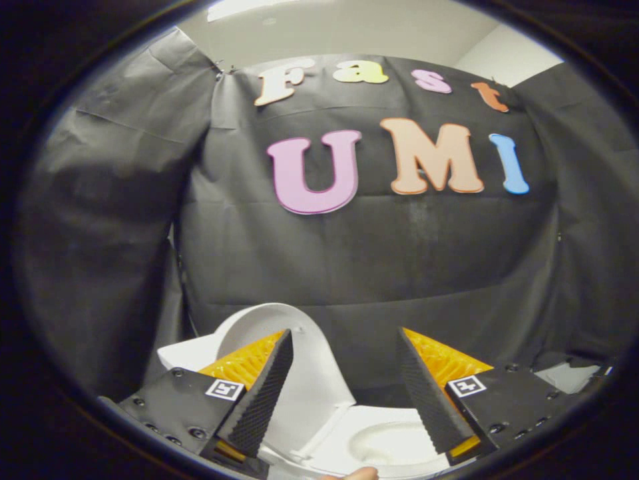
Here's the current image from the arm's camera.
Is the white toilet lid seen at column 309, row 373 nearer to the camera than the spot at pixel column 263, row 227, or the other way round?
Closer: the white toilet lid seen at column 309, row 373
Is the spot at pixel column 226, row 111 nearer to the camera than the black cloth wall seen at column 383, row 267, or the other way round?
Closer: the black cloth wall seen at column 383, row 267
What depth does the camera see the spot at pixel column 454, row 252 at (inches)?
About 22.9 in from the camera.
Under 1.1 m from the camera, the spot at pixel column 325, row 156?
Yes
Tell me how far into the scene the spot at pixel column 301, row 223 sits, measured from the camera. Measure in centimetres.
64.8 cm from the camera.
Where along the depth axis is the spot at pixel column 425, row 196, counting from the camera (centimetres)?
Its depth is about 59.3 cm.
